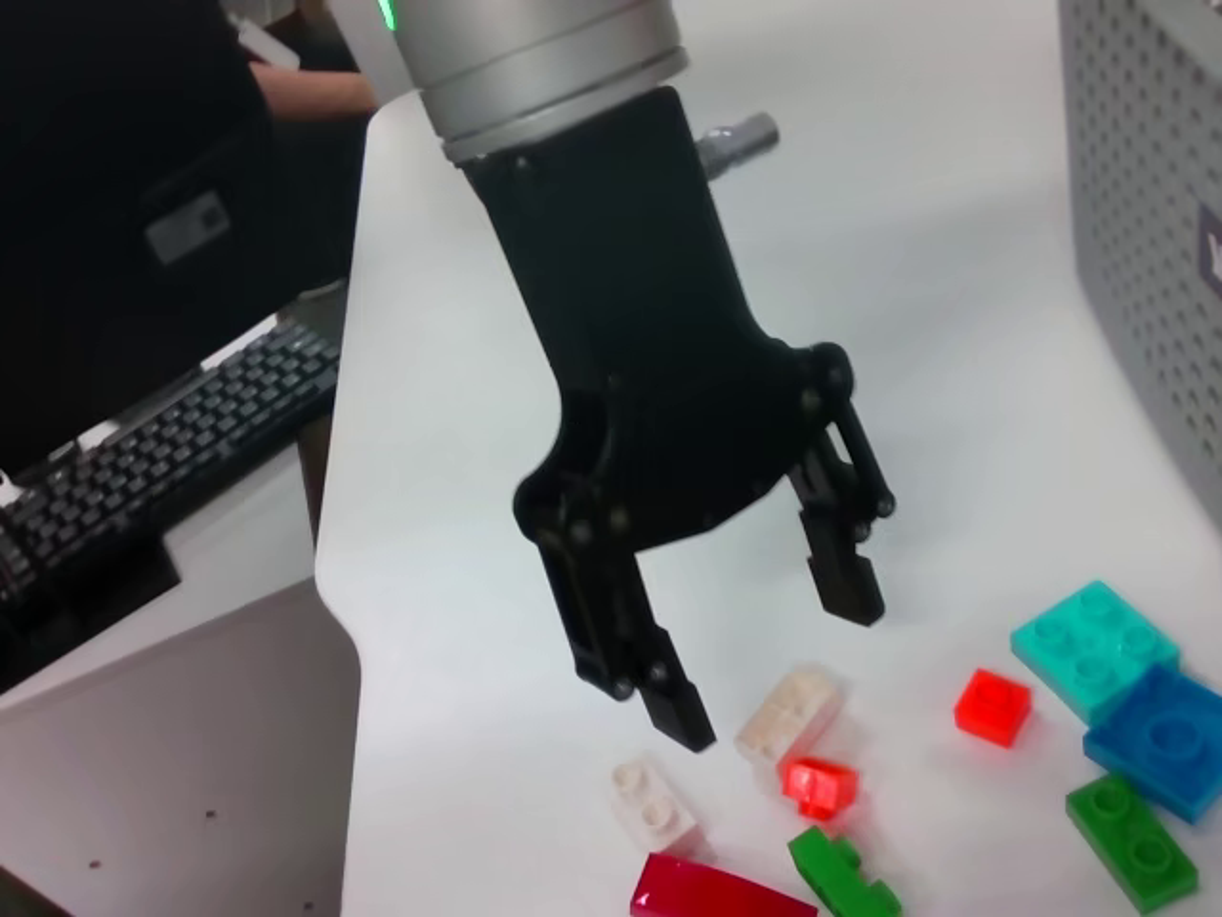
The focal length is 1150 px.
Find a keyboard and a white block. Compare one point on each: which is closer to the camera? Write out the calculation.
Keyboard: at (136, 480), depth ≈ 86.2 cm
White block: at (789, 713), depth ≈ 34.0 cm
Depths: 34.0 < 86.2
Closer to the camera: white block
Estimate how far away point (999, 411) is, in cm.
40.0
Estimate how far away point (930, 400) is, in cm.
41.3
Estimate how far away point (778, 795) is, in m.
0.33
